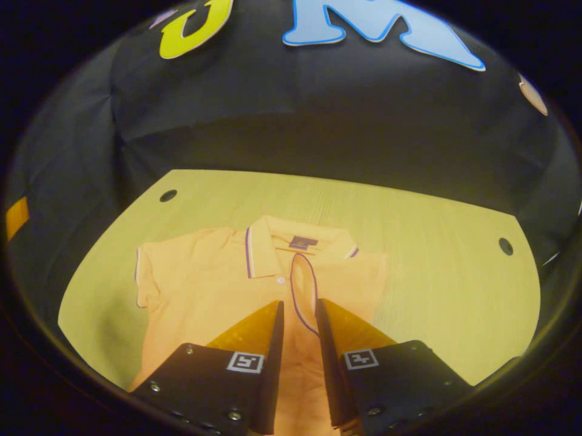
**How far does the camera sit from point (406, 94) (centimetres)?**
22.7 cm

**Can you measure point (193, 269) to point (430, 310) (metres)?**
0.355 m

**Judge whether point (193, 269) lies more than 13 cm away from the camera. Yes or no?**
yes

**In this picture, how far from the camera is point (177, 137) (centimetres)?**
45.6 cm

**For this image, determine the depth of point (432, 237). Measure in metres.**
0.295 m

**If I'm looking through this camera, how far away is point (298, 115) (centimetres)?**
33.4 cm

